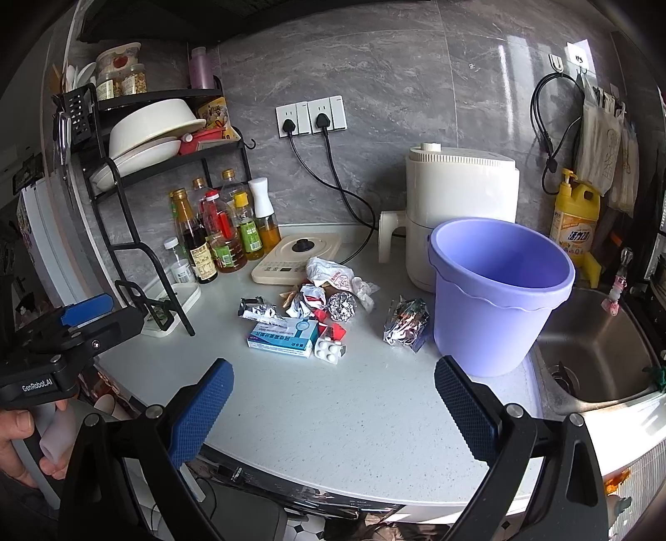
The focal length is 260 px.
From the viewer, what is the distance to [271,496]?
1.195 ft

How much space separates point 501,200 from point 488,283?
0.691 ft

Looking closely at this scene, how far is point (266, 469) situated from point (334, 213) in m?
0.600

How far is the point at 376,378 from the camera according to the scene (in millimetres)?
330

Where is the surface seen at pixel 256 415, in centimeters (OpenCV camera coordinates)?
(-10.1, 17.4, 29.9)

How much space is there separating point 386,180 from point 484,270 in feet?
1.106

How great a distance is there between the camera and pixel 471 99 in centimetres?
39.8

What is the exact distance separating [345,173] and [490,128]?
38.1 cm

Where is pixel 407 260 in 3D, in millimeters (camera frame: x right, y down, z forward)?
(146, -49, 487)

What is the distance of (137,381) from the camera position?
1.143 feet

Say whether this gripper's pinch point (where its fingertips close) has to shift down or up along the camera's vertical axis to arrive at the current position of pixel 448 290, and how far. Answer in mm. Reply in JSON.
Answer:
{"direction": "up", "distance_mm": 30}

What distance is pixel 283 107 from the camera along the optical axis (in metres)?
0.522

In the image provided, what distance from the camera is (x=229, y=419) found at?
294 mm

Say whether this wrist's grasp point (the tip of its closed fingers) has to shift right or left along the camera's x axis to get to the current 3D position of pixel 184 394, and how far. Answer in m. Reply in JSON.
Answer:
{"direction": "left", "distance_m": 0.054}

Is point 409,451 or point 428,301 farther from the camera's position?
point 428,301

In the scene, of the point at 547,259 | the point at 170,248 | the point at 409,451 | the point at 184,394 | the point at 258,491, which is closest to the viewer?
the point at 184,394

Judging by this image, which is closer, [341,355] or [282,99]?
[341,355]

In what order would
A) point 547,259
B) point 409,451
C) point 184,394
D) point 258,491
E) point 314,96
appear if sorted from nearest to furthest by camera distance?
point 184,394
point 409,451
point 547,259
point 258,491
point 314,96

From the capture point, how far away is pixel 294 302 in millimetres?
429

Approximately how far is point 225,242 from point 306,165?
0.286m

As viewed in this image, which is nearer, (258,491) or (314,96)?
(258,491)

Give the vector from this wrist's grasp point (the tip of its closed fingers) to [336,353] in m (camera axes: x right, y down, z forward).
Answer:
(0.004, 0.060, 0.228)

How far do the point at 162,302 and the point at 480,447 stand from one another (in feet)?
1.706

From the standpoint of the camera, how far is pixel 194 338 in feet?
1.440

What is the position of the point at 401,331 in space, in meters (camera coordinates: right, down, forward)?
(0.099, 0.067, 0.360)

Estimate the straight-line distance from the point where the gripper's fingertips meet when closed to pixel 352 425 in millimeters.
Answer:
199

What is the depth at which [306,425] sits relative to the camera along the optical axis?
28.3 centimetres
